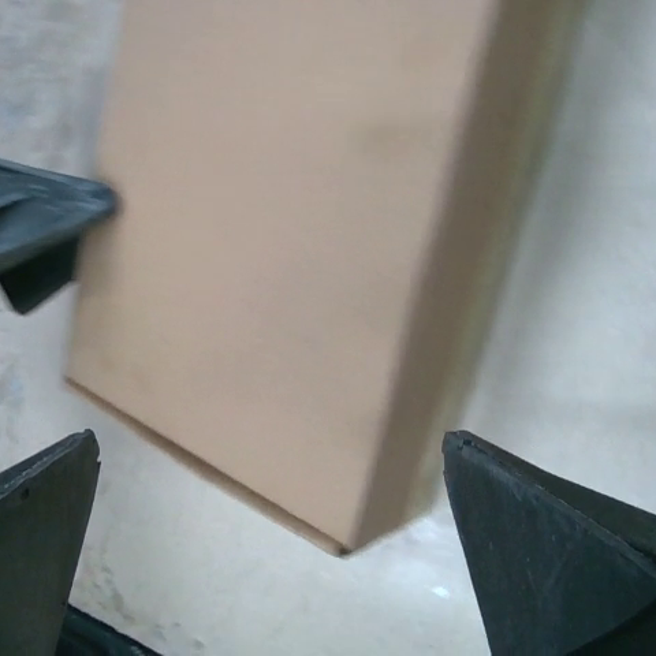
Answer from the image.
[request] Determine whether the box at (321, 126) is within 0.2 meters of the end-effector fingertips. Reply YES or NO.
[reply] YES
